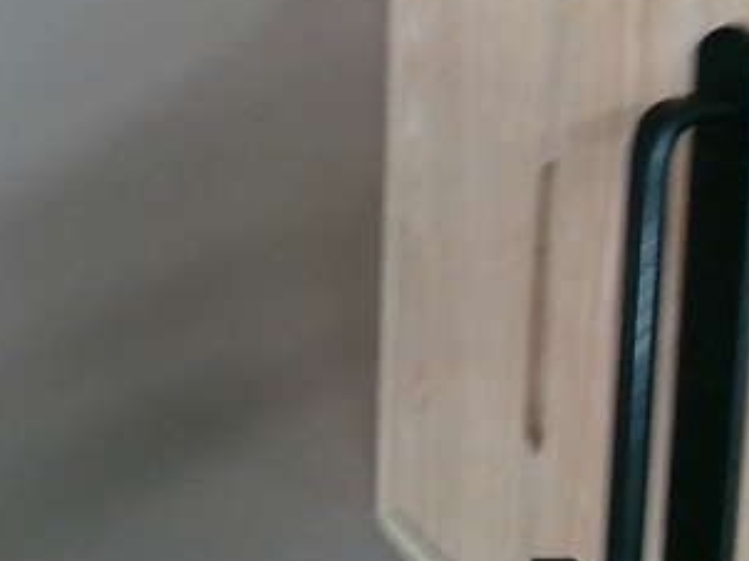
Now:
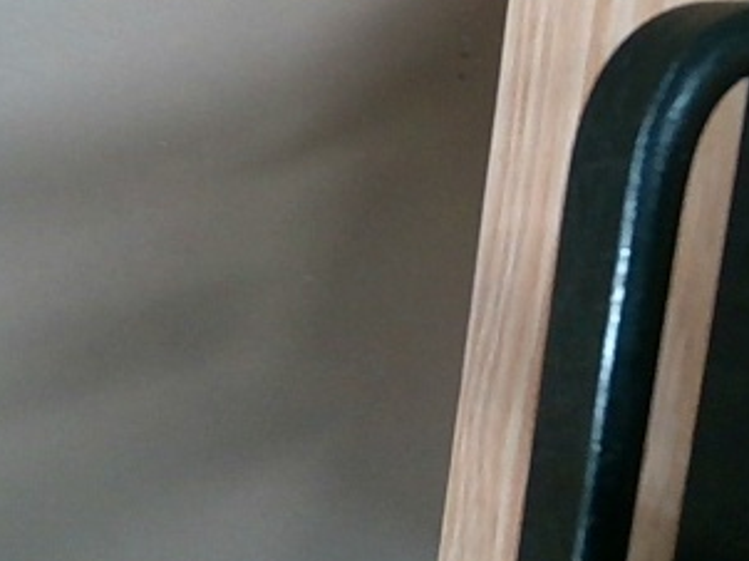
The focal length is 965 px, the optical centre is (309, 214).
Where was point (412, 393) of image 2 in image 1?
[253, 346]
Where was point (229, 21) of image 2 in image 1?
[79, 80]
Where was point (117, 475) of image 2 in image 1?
[28, 423]
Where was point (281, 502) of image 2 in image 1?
[158, 437]
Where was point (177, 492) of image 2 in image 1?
[76, 434]
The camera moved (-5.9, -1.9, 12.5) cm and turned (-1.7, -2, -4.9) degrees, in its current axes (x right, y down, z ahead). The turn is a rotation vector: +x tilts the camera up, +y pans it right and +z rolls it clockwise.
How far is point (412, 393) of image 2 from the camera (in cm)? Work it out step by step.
In image 1: (253, 346)
Lens distortion: small
Without the rotation = (253, 346) rotated by (1.7, 2, 4.9) degrees = (277, 313)
Disparity in x = 277 − 412 = -135 px
Pixels from centre = 277 − 309 = -32 px
Depth = (focal length × move right − pixels from centre × move ahead) / disparity = (965 × (-5.9) − (-32) × 12.5) / (-135) = (-5693.5 − (-400)) / (-135) = -5293.5 / (-135) = 39.2 cm
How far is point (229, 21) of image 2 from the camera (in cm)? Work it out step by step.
In image 1: (79, 80)
Lens distortion: small
Without the rotation = (79, 80) rotated by (1.7, 2, 4.9) degrees = (127, 34)
Disparity in x = 127 − 229 = -102 px
Pixels from centre = 127 − 309 = -182 px
Depth = (focal length × move right − pixels from centre × move ahead) / disparity = (965 × (-5.9) − (-182) × 12.5) / (-102) = (-5693.5 − (-2275)) / (-102) = -3418.5 / (-102) = 33.5 cm
